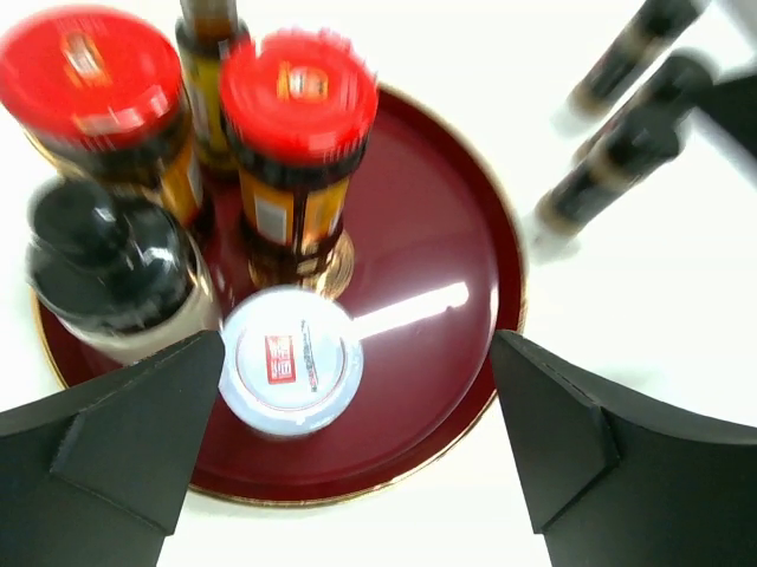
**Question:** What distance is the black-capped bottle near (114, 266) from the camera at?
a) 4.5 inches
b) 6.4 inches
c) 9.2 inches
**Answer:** b

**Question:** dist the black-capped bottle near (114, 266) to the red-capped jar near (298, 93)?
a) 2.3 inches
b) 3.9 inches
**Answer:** b

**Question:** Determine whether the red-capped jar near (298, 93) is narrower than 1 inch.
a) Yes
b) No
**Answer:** b

